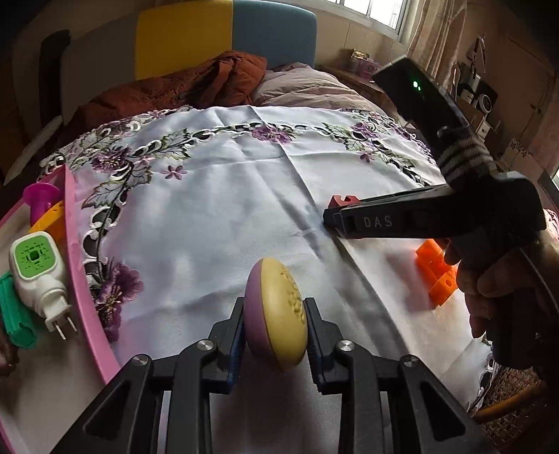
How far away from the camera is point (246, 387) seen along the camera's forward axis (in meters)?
0.101

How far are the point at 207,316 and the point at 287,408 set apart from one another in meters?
0.076

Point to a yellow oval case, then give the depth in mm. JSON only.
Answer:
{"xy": [276, 312], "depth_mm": 86}

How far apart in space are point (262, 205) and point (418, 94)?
0.156 metres

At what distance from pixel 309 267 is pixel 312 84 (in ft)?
1.907

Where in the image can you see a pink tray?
(83, 281)

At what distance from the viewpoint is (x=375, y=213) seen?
4.52 inches

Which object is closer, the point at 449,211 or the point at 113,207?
the point at 449,211

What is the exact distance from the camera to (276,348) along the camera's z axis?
3.12 inches

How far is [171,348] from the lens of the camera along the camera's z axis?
0.106 metres

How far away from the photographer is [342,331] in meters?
0.133

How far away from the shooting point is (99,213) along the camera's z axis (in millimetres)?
169

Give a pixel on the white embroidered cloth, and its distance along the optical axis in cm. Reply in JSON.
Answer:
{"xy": [216, 216], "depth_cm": 18.3}

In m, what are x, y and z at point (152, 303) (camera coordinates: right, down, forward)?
(-0.084, 0.049, 0.122)

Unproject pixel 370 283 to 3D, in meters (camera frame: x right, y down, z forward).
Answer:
(0.073, 0.044, 0.162)

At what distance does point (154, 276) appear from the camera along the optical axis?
136mm

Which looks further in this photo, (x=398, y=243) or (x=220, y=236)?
(x=398, y=243)

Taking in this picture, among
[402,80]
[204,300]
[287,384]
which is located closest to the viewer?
[402,80]

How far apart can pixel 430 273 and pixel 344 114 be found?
0.382 metres

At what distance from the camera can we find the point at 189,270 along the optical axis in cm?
14.5
